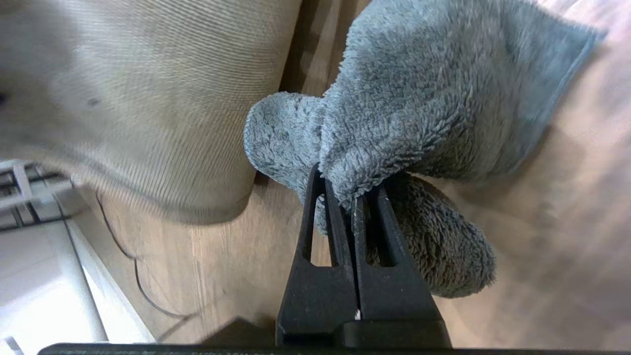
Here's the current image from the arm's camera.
> What is the depth value of pixel x=501, y=117? No need to be exact. Don't use digits.
One hundred forty-eight millimetres.
> I'm wondering how far pixel x=501, y=117 is from pixel x=584, y=159. No need to be exact. Don't use digits.
Seventy-nine millimetres.
> How far does the camera sit from pixel x=586, y=178? No need to be exact. Don't use digits.
One hundred eighty-five millimetres.
> How far off is pixel x=584, y=159 from whoever took this picture? No need to be exact. Don't use digits.
One hundred eighty-two millimetres.
> Would you say pixel x=544, y=244 sits under 390 millimetres away from the camera?
Yep.
